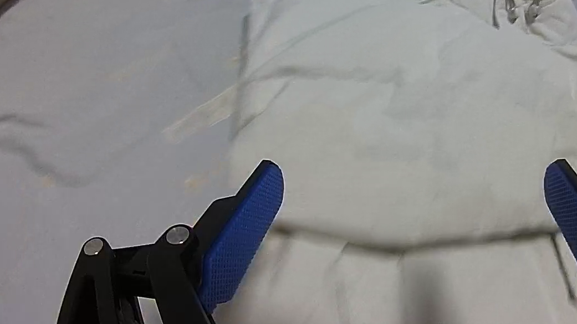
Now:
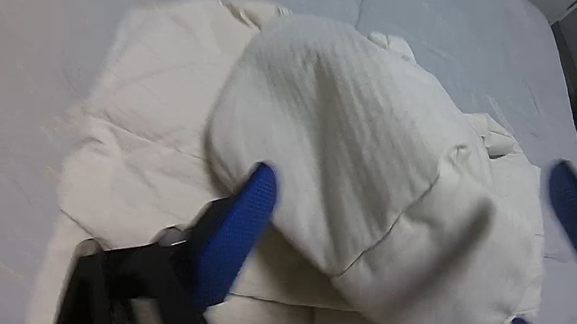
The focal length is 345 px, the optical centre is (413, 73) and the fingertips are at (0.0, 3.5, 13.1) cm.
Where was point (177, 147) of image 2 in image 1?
[371, 83]
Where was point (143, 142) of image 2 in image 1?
[335, 84]
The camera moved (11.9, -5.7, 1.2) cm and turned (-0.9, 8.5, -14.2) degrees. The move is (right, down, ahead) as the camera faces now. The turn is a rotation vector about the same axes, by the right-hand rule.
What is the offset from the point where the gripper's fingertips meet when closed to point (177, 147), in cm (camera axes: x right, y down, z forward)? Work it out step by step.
Same point in image 1: (371, 83)
Lens distortion: too large to triangulate
Depth by eye ≈ 21.3 cm
Right of the camera ≈ -18.0 cm
Down from the camera ≈ 5.6 cm
Offset = (right, down, depth) − fingertips = (-18.0, 5.6, 21.3) − (0.0, 3.5, 13.1) = (-18.0, 2.1, 8.2) cm
Between the fingers? no
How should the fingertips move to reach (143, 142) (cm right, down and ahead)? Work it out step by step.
Same point in image 1: (335, 84)
Lens distortion: too large to triangulate
Depth by eye ≈ 19.3 cm
Right of the camera ≈ -20.0 cm
Down from the camera ≈ 5.1 cm
Offset = (right, down, depth) − fingertips = (-20.0, 5.1, 19.3) − (0.0, 3.5, 13.1) = (-20.0, 1.6, 6.2) cm
Between the fingers? no
